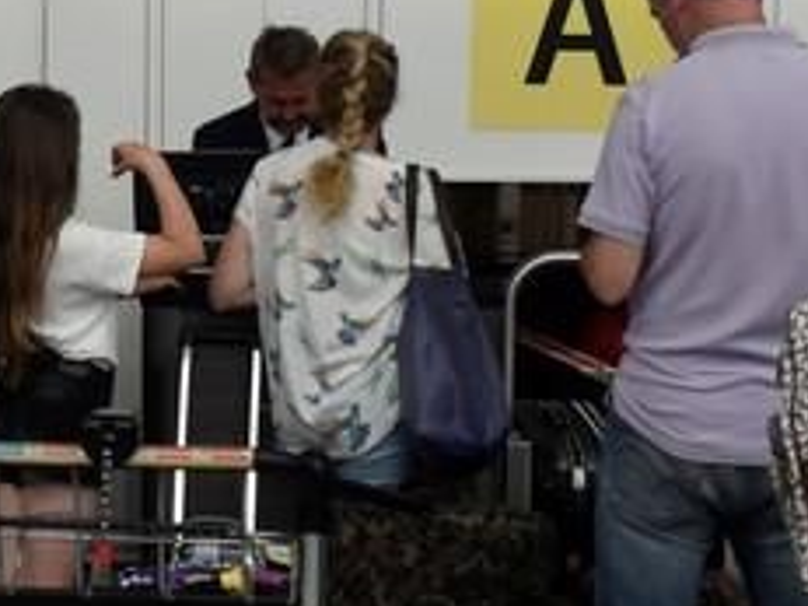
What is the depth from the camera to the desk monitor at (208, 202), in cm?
510.5
